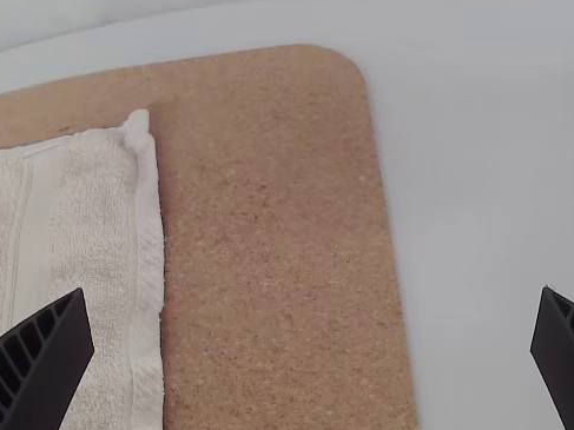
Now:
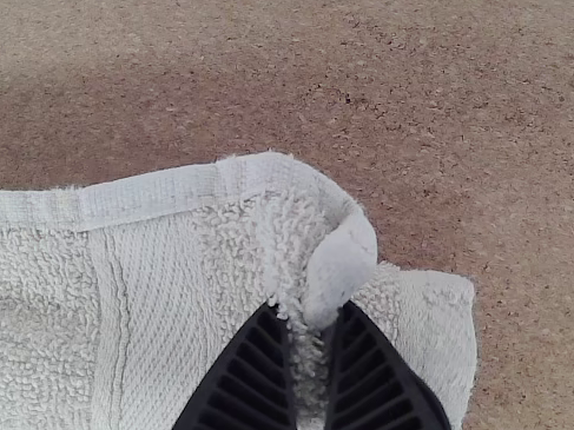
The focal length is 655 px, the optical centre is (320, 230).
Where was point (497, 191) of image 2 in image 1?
[214, 287]
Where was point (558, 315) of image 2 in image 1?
[267, 353]
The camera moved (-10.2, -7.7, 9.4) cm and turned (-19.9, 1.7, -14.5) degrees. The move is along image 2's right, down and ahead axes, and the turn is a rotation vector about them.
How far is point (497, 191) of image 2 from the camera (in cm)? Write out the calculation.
In image 1: (214, 287)
Lens distortion: too large to triangulate
Depth by eye ~ 18.8 cm
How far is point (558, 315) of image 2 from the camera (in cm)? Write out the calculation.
In image 1: (267, 353)
Lens distortion: too large to triangulate
Depth by eye ~ 18.2 cm
